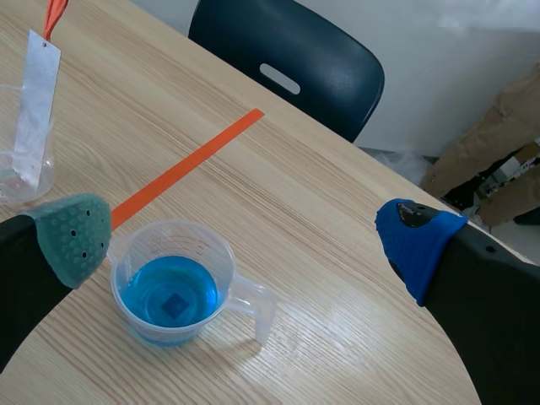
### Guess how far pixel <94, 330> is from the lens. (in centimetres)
28.4 cm, roughly.

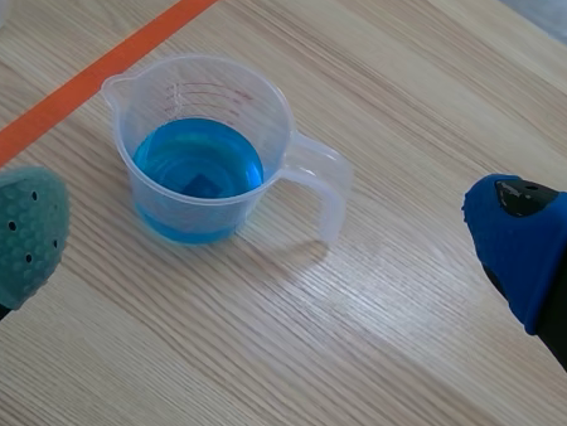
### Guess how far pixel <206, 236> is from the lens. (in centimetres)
29.6 cm, roughly.

